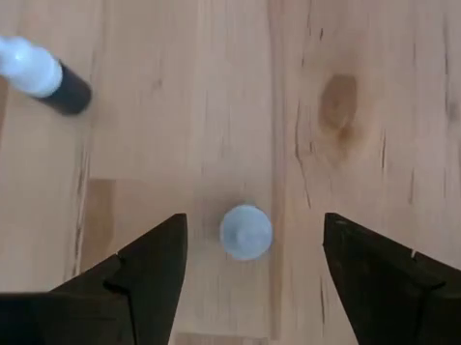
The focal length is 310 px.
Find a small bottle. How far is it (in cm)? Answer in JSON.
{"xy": [38, 74], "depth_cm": 11.2}
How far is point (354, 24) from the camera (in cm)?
14.4
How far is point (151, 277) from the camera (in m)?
0.069
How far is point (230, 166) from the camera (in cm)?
13.7
